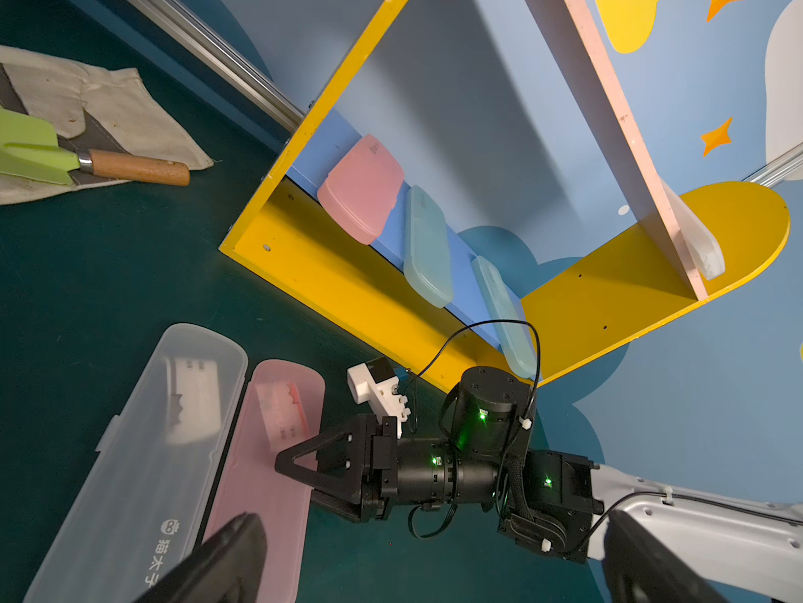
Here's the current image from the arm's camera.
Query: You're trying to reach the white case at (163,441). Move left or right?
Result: left
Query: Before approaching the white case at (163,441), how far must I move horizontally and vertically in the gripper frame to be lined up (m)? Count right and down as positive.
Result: -0.214, 0.111
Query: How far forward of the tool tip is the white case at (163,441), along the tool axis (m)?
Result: 0.141
